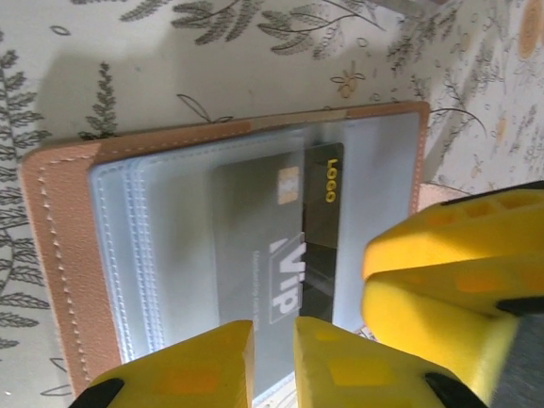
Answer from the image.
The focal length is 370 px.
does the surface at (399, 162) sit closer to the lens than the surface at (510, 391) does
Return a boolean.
False
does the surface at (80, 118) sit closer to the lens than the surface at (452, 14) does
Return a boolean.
True
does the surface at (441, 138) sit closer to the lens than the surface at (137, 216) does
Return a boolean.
False
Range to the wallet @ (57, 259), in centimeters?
7.9 centimeters.
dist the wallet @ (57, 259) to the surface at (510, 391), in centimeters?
~10.1 centimeters
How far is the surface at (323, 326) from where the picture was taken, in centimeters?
Close to 8.4 centimeters.
